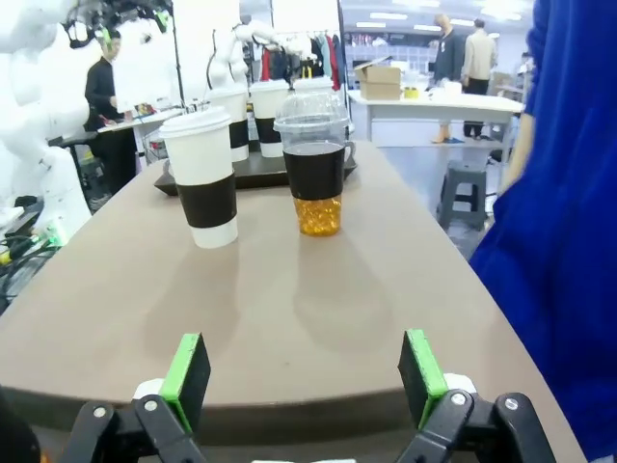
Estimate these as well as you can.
1. Depth of point column 213, row 157 from the viewer? I need it in cm. A rough figure will do. Digits only.
39
2. Which object has the greater depth, point column 59, row 276 or point column 110, row 108?
point column 110, row 108
3. Which is at a greater distance from the camera, point column 111, row 359 or point column 398, row 78?
point column 398, row 78
4. Work out how far point column 178, row 304 is from the camera's viewpoint. I need it in cm. A rough figure will do. Digits only.
34
5. Give me the depth of point column 102, row 290. I need it in cm. A rough figure will do. Digits only.
37
